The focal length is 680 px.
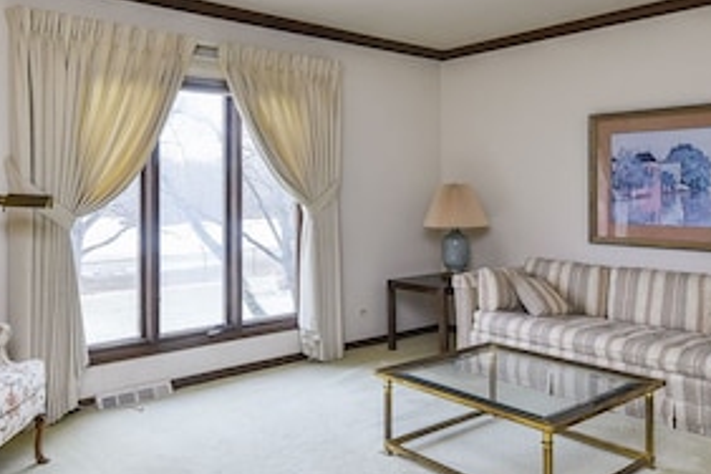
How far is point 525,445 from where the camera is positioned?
11.3ft

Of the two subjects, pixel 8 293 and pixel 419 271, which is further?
pixel 419 271

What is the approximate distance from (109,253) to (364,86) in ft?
7.84

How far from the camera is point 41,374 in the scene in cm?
298

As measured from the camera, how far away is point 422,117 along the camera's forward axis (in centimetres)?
582

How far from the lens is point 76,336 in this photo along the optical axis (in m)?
3.68

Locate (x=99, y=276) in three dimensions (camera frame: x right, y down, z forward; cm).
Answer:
(-156, 24, 401)

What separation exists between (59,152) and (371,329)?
2.86 metres

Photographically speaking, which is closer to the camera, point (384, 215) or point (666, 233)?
point (666, 233)

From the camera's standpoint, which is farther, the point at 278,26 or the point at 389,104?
the point at 389,104

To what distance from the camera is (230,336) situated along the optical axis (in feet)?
15.1

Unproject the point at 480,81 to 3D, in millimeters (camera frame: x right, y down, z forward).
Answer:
(997, -1275, 5685)

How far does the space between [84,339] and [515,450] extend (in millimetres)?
2362

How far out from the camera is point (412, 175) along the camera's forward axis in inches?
227

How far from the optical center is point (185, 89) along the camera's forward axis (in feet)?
14.2

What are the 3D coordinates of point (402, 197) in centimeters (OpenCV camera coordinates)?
(36, -32, 568)

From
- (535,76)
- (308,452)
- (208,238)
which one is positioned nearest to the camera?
(308,452)

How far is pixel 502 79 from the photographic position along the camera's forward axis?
5.53 m

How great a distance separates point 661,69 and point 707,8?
0.43 m

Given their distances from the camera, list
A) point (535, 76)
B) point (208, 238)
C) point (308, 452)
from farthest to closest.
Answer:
point (535, 76) > point (208, 238) > point (308, 452)

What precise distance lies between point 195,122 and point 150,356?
1532 mm

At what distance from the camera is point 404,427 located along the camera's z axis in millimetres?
3615

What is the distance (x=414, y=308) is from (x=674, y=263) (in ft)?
6.58
